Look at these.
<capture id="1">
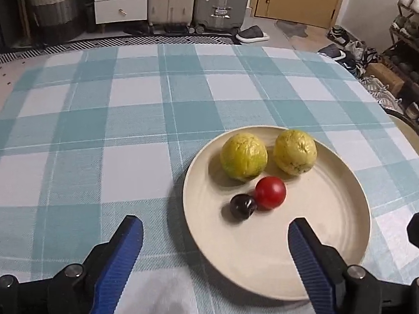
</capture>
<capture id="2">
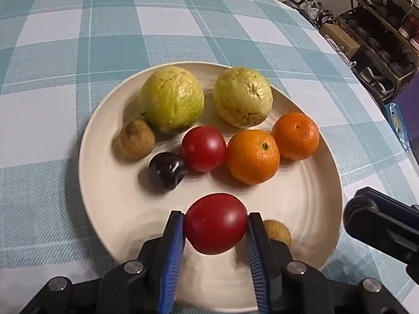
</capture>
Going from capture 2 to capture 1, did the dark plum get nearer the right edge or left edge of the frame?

right edge

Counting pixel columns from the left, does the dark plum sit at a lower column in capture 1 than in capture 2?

no

